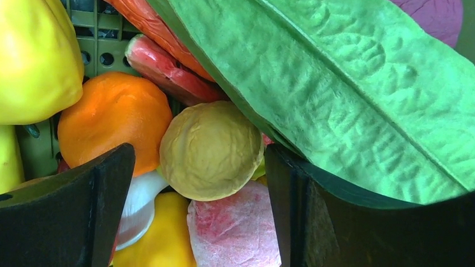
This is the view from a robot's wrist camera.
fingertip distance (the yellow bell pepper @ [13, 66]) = 93 mm
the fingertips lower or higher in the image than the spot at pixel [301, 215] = higher
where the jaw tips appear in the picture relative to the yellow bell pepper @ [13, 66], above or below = below
